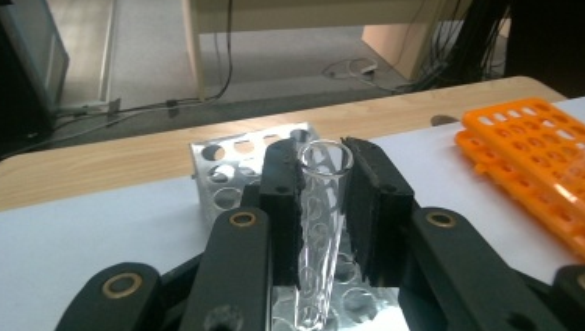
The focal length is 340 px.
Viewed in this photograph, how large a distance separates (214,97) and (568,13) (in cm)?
136.9

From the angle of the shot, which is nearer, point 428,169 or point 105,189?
point 105,189

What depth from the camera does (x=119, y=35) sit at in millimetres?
2087

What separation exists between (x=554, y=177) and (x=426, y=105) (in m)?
0.22

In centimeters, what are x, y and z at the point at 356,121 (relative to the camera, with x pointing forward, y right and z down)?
(46.2, 8.7, -6.1)

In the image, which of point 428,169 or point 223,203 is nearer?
point 223,203

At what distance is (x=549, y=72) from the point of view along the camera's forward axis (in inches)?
46.62

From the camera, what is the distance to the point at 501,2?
1.26m

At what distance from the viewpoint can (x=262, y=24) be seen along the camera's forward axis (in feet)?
4.59

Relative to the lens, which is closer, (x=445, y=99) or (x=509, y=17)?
(x=445, y=99)

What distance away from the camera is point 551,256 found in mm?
302

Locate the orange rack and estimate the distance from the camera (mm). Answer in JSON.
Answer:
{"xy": [548, 155], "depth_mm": 332}

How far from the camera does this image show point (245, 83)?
1737mm

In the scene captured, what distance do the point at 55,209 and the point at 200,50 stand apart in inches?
51.37

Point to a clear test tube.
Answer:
[319, 209]

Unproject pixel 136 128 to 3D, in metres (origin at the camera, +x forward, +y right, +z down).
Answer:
(1.411, -0.658, -0.155)

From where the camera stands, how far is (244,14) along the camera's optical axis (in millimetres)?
1351

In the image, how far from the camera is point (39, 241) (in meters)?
0.27

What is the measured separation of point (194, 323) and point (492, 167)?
0.38m
